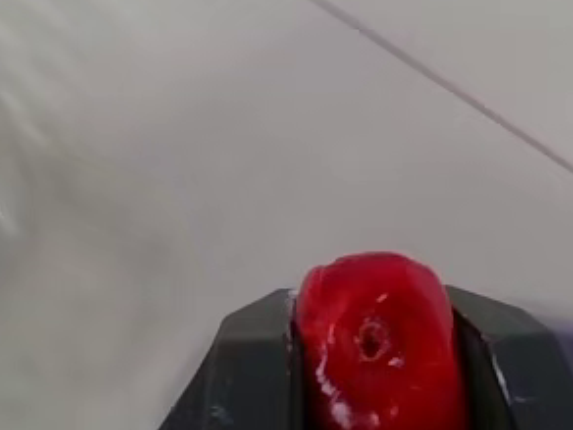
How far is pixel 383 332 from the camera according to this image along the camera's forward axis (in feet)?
0.243

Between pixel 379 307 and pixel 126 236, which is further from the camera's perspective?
pixel 126 236

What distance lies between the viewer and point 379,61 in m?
0.291

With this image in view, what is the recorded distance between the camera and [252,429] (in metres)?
0.063

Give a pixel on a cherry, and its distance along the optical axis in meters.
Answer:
[379, 379], 0.072 meters

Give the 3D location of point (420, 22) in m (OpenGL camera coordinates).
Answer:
(0.052, 0.075, -0.302)

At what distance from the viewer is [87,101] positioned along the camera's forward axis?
0.282 meters

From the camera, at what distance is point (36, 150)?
0.863 ft

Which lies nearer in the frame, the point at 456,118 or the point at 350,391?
the point at 350,391

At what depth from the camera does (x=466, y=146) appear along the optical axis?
268 mm

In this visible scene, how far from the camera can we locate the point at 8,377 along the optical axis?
0.223 m

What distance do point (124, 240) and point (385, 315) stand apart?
7.20 inches

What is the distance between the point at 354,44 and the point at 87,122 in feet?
0.343

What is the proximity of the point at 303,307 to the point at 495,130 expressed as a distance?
0.208m

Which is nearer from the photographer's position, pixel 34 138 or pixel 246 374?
pixel 246 374

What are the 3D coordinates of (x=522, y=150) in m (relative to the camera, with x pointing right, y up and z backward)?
(0.082, 0.022, -0.266)

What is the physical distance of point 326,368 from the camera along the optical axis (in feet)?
0.243
